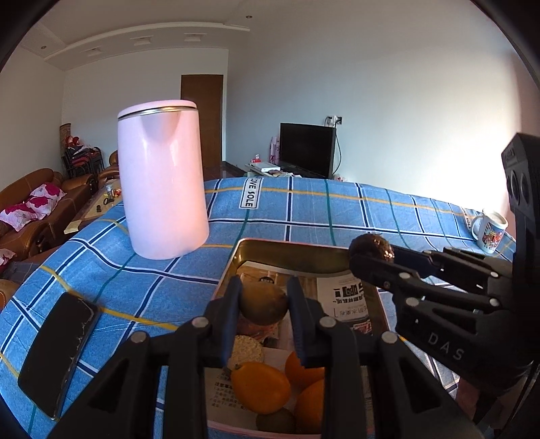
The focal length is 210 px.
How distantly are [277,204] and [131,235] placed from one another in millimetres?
267

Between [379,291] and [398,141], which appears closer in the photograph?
[379,291]

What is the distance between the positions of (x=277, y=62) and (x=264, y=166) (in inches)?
57.14

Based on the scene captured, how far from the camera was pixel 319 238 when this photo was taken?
0.337m

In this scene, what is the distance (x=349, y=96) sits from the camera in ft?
4.387

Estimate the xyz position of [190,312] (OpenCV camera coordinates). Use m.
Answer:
(-0.077, 0.085, 0.193)

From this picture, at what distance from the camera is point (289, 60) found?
178.7 centimetres

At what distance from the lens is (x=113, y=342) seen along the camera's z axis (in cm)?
14.2

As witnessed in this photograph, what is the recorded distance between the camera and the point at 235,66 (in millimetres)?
2994

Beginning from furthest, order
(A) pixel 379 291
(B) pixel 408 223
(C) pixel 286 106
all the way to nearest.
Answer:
(C) pixel 286 106 > (B) pixel 408 223 > (A) pixel 379 291

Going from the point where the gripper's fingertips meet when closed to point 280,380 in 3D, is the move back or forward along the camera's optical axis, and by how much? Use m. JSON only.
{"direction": "back", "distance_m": 0.030}

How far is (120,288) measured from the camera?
20.8 centimetres

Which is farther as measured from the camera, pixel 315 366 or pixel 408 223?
pixel 408 223

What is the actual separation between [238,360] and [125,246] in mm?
273

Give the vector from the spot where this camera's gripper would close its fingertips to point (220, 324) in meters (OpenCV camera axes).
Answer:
(-0.018, 0.004, -0.052)

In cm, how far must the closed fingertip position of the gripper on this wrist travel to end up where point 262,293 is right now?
2.6

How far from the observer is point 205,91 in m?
3.445

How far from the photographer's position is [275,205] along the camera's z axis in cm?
39.5

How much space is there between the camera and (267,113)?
8.218 feet

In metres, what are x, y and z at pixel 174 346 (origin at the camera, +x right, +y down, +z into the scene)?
(-0.033, 0.042, 0.062)

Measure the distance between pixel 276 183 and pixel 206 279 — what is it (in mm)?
256

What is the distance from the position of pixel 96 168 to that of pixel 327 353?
4.106 metres

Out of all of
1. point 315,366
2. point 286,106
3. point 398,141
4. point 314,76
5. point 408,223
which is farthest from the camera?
point 286,106

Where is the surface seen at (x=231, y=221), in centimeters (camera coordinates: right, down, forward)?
(-6.0, -1.8, 37.4)

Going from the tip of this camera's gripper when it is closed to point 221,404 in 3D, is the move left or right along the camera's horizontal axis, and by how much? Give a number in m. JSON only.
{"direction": "left", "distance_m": 0.032}

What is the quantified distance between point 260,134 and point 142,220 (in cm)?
289.3

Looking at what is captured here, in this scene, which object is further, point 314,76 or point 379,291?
point 314,76
